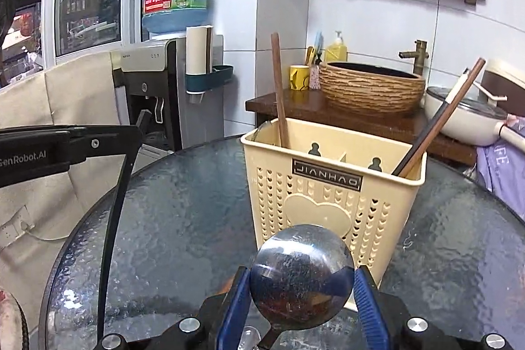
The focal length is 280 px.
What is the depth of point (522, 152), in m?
0.58
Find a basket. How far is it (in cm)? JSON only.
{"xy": [332, 190], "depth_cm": 19.8}
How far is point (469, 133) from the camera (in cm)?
66.4
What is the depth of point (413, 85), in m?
0.76
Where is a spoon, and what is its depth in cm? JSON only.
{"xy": [303, 268], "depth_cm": 11.9}
